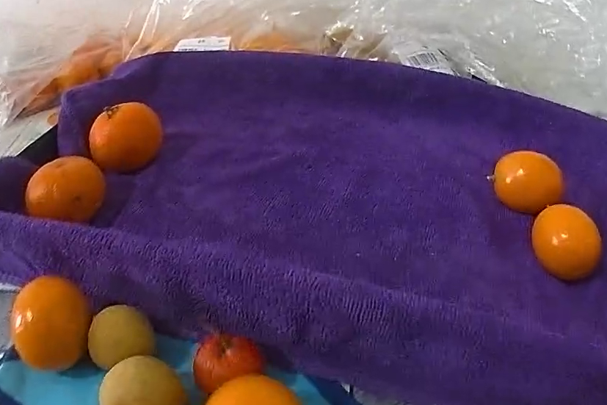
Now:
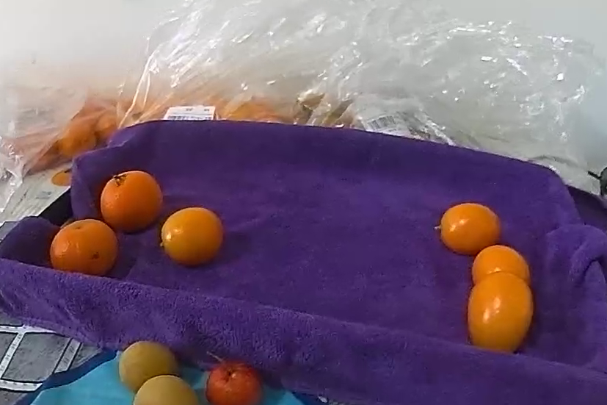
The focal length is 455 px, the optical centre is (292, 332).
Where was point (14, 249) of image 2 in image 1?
out of view
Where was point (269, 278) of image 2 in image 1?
[284, 228]
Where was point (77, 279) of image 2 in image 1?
[44, 227]
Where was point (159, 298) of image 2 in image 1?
[137, 250]
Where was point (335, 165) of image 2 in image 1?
[367, 102]
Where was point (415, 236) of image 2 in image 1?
[464, 185]
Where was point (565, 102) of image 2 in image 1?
out of view
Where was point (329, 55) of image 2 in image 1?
out of view
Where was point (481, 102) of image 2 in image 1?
[532, 47]
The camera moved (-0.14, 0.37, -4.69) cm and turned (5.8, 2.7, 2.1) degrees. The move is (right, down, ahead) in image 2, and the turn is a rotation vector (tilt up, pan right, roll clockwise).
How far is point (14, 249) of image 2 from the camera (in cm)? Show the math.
In image 1: out of view, so can't triangulate
Estimated depth: about 22.6 cm
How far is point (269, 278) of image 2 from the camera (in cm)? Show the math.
In image 1: (284, 228)
Lens distortion: small
Corrected for the turn = (284, 228) rotated by (-5.8, -2.7, -2.1) degrees = (260, 276)
Shift in x = 260 - 269 = -9 px, too small to triangulate
Estimated depth: about 24.3 cm
